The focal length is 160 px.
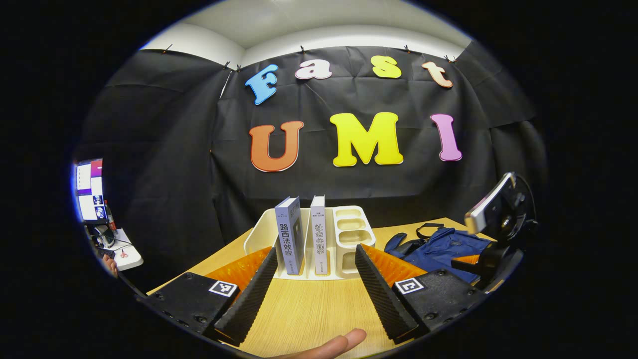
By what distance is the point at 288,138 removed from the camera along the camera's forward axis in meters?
0.763

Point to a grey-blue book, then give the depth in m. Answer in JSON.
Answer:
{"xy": [290, 234], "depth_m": 0.357}

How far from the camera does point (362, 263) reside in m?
0.118

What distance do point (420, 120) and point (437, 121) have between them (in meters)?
0.102

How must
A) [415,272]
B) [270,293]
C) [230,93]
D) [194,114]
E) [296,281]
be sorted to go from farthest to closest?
[230,93] → [194,114] → [296,281] → [270,293] → [415,272]

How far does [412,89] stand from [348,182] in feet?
2.444

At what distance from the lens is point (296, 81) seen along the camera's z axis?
742mm

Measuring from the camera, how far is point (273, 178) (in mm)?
772

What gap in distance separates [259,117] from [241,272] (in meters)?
0.882

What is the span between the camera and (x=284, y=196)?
2.514ft

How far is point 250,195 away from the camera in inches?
30.94

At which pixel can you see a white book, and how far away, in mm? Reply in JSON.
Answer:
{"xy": [319, 234], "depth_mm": 362}

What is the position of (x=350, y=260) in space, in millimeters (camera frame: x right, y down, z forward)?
(81, 220, 340)

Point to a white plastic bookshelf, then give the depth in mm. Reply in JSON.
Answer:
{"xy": [259, 234], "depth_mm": 429}

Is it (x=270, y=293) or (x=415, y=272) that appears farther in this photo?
(x=270, y=293)

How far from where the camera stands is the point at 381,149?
698mm

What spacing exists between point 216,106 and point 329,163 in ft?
2.722

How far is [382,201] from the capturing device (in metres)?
0.694

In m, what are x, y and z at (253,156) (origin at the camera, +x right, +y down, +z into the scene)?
(-0.338, -0.153, 0.778)

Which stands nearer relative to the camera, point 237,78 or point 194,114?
point 194,114
